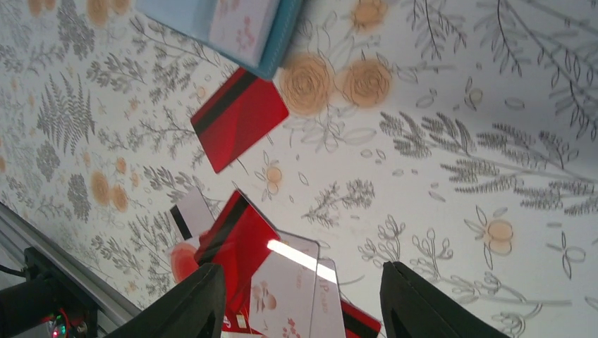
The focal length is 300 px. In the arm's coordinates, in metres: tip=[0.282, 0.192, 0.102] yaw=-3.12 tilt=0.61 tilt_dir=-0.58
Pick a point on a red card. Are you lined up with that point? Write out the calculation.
Red card: pixel (243, 110)
Spot straight below the gripper: (390, 213)
Error right in the picture: about -0.107 m
Error up in the picture: about 0.064 m
Picture right, in the arm's axes = (cos(yaw), sin(yaw)) = (cos(-3.12), sin(-3.12)) = (-1.000, -0.022)
Picture up, in the arm's axes = (-sin(yaw), cos(yaw)) = (0.022, -1.000)
Move = error right * picture right + error up * picture up = -0.107 * (-1.000, -0.022) + 0.064 * (0.022, -1.000) = (0.108, -0.062) m
Target = tip + move = (0.282, 0.192) + (0.108, -0.062) = (0.390, 0.130) m
Distance to move = sqrt(0.108^2 + (-0.062)^2) = 0.125 m
Lined up (within 0.02 m)? 0.125 >= 0.02, so no
